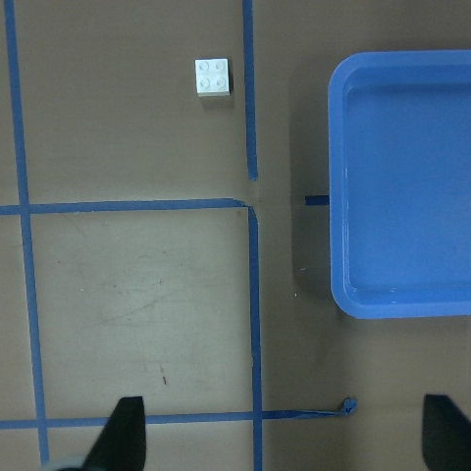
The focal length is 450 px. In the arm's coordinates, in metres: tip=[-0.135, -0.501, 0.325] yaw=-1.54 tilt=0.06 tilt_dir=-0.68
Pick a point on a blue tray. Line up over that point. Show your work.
Blue tray: pixel (445, 137)
Where the gripper would land: (253, 268)
Error right in the picture ~ 0.206 m
Error up in the picture ~ 0.135 m
Picture right, in the arm's axes = (cos(yaw), sin(yaw)) = (cos(-1.54), sin(-1.54)) = (0.031, -1.000)
Picture up, in the arm's axes = (-sin(yaw), cos(yaw)) = (1.000, 0.031)
Move = error right * picture right + error up * picture up = 0.206 * (0.031, -1.000) + 0.135 * (1.000, 0.031) = (0.141, -0.202) m
Goal = tip + move = (-0.135, -0.501) + (0.141, -0.202) = (0.006, -0.703) m
Distance to move = sqrt(0.141**2 + (-0.202)**2) = 0.246 m
Lined up to begin with (within 0.02 m)? 0.246 >= 0.02, so no
